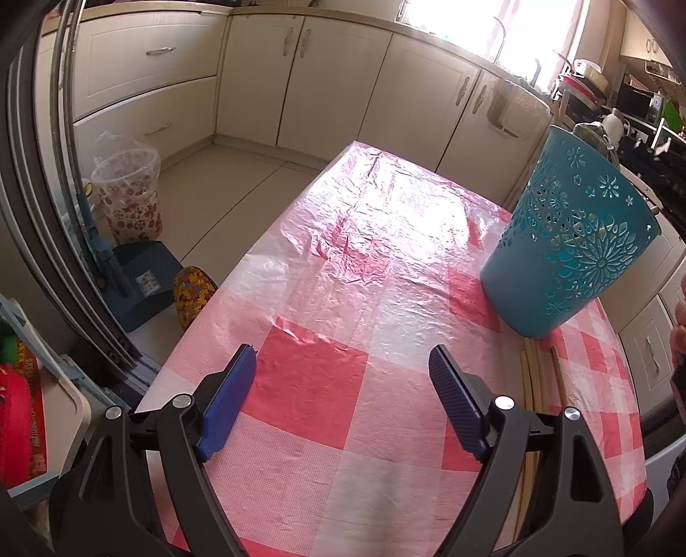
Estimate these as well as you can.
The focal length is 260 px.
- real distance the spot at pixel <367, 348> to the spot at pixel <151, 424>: 4.5 inches
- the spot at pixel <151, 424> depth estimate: 2.3 inches
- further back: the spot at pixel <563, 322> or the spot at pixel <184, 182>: the spot at pixel <184, 182>
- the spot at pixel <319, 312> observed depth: 6.0 inches
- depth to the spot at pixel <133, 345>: 16.4 inches
